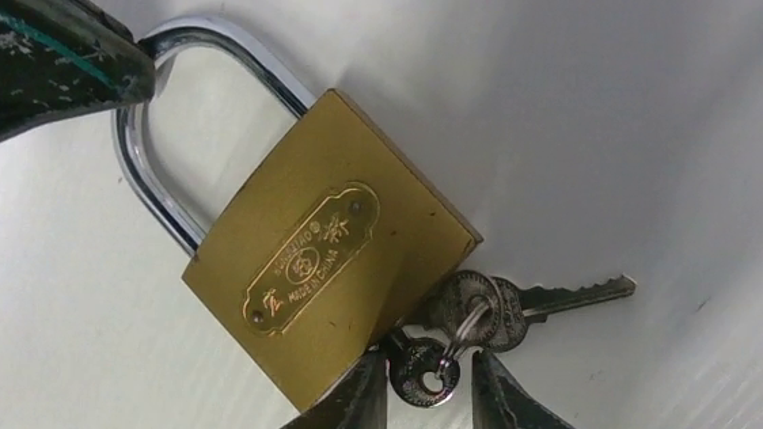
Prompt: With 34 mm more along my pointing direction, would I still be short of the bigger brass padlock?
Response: No

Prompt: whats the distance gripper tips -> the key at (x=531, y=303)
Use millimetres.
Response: 30 mm

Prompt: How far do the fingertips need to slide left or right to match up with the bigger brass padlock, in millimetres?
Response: Left 22 mm

